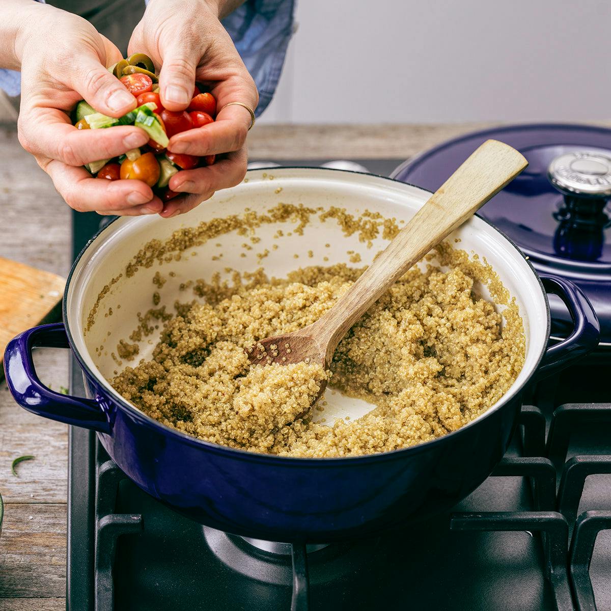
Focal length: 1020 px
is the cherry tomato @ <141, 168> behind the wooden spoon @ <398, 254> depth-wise no
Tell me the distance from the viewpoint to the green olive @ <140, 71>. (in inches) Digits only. 24.1
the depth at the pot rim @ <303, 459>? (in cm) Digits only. 51.2
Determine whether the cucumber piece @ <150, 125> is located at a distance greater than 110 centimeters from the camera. no
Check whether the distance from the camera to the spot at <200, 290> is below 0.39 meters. no
